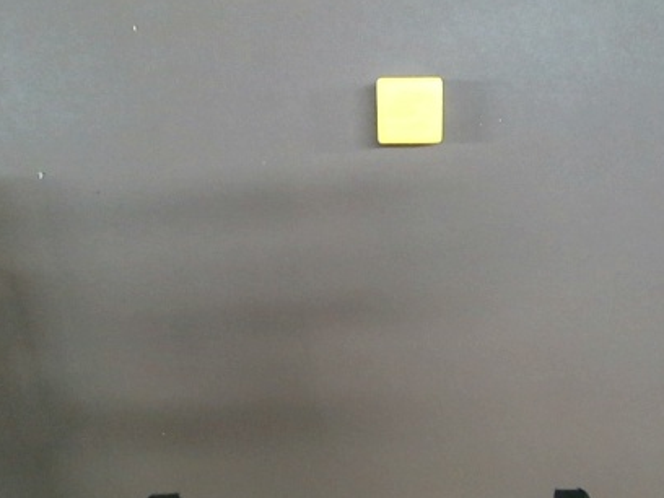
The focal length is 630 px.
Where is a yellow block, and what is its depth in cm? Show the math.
Pixel: (409, 100)
Edge pixels: (409, 77), (409, 144)
Size in the image = 144 − 77 = 67 px
True size ≈ 5.1 cm
Depth = focal length × true size / size in the image = 630 × 5.1 / 67 = 48.0 cm
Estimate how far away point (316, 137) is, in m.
0.541
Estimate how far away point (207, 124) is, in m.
0.540
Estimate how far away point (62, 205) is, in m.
0.560
